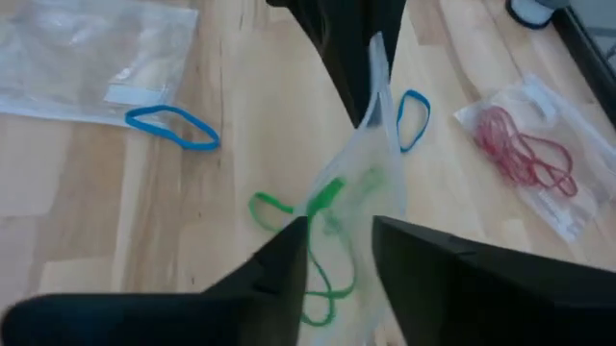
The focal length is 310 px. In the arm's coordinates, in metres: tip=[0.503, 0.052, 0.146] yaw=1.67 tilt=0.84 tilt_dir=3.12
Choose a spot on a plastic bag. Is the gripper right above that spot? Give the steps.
Plastic bag: pixel (92, 52)
Spot straight below the gripper: (297, 284)
Error right in the picture ≈ -0.199 m
Error up in the picture ≈ 0.201 m
Picture right, in the arm's axes = (cos(yaw), sin(yaw)) = (cos(1.67), sin(1.67)) = (-0.099, 0.995)
Picture up, in the arm's axes = (-sin(yaw), cos(yaw)) = (-0.995, -0.099)
Move = error right * picture right + error up * picture up = -0.199 * (-0.099, 0.995) + 0.201 * (-0.995, -0.099) = (-0.180, -0.218) m
Target = tip + move = (0.503, 0.052) + (-0.180, -0.218) = (0.323, -0.166) m
Distance to move = sqrt((-0.180)^2 + (-0.218)^2) = 0.283 m
Lined up (within 0.02 m)? 0.283 >= 0.02, so no
